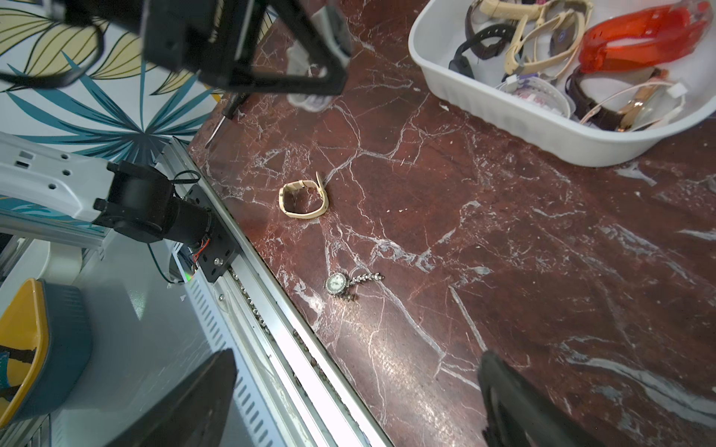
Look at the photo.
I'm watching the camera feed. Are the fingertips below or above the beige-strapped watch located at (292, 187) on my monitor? below
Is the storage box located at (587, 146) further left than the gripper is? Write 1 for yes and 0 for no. 0
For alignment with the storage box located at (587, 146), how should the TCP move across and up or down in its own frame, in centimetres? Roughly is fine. 18 to the right, 5 up
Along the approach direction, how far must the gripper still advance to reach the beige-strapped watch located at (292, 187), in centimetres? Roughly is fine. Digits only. 28
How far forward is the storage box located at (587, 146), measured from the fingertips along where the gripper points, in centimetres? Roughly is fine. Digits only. 13
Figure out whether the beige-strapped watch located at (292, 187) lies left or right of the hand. left
